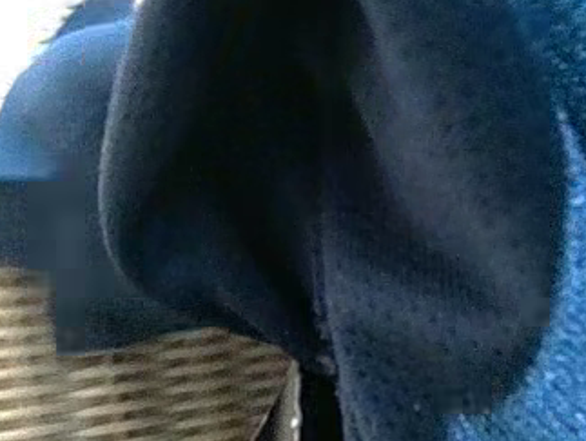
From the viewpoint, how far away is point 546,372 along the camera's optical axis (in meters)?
0.059

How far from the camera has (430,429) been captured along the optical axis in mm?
64

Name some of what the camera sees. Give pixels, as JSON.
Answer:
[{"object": "blue mesh cloth", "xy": [465, 233]}]

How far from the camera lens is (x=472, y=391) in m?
0.063

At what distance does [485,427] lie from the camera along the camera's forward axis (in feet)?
0.203

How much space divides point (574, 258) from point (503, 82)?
1.6 centimetres

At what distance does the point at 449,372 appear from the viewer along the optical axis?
6.4 centimetres

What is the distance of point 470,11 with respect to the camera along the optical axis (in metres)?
0.060

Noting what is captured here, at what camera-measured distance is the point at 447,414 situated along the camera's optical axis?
6.4 cm

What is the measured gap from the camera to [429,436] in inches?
2.54

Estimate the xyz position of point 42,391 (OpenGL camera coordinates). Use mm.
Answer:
(-65, -44, -182)

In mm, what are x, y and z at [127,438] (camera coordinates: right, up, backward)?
(-45, -59, -189)
